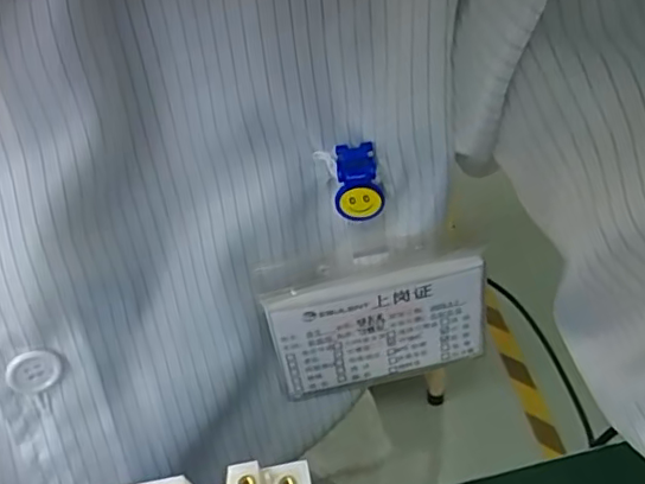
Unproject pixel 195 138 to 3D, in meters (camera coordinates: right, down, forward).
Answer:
(-0.047, -0.038, 0.244)

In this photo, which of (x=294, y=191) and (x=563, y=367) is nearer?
(x=294, y=191)

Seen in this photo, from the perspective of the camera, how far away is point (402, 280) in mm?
278

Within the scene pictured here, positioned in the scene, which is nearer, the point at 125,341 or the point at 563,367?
the point at 125,341

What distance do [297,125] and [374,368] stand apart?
125 millimetres

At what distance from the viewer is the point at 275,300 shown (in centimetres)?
27.7

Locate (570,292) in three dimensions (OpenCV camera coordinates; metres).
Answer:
(0.088, 0.018, 0.235)

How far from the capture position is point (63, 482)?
0.882 feet

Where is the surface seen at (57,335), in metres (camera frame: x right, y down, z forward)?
(-0.103, 0.036, 0.256)

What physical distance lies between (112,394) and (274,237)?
95mm

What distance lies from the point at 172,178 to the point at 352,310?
0.307ft

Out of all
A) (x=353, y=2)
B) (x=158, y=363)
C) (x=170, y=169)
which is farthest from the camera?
(x=158, y=363)

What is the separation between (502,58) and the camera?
0.645ft

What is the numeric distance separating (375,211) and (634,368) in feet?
0.340

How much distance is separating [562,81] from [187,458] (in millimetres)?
210

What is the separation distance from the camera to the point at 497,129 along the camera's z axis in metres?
0.221

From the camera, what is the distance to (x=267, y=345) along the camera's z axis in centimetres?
28.8

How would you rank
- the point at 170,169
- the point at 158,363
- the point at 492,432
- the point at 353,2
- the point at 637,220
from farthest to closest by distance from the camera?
the point at 492,432
the point at 158,363
the point at 170,169
the point at 353,2
the point at 637,220

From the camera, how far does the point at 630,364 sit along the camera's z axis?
223 millimetres

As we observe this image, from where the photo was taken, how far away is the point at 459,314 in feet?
0.970

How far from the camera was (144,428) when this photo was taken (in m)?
0.280

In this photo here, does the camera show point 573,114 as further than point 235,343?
No

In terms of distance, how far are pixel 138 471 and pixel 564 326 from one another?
0.184 m
